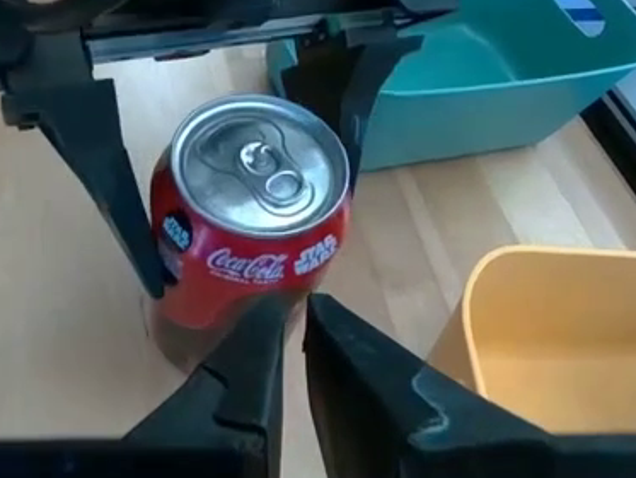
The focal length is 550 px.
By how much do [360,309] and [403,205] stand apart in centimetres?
7.5

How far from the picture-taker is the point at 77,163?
6.06 inches

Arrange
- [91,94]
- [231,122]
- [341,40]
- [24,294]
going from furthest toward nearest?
[24,294]
[341,40]
[231,122]
[91,94]

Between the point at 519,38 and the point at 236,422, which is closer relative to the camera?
the point at 236,422

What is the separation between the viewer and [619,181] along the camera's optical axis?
1.250ft

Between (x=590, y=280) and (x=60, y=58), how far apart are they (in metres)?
0.23

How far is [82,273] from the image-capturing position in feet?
0.85

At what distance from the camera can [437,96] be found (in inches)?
10.78

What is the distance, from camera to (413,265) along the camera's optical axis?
309 millimetres

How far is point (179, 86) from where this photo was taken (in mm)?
340

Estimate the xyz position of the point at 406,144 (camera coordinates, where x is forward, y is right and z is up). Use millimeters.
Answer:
(313, 48, 52)

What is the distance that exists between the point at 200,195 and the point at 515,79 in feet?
1.07

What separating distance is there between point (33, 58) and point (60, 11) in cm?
1.4

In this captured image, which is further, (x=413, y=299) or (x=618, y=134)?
(x=618, y=134)

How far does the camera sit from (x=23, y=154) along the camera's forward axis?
28.6cm

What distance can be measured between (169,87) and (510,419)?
1.040ft

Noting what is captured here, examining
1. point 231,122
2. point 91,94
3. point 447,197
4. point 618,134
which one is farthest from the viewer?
point 618,134

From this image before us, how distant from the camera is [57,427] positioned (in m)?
0.22

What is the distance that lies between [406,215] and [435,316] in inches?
2.45

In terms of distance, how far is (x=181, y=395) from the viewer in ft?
0.21

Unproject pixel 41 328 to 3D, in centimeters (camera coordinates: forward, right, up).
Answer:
(24.1, -12.7, -4.1)

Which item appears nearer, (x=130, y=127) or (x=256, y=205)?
(x=256, y=205)

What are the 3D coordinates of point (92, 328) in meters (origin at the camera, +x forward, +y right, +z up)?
(0.247, -0.105, -0.042)
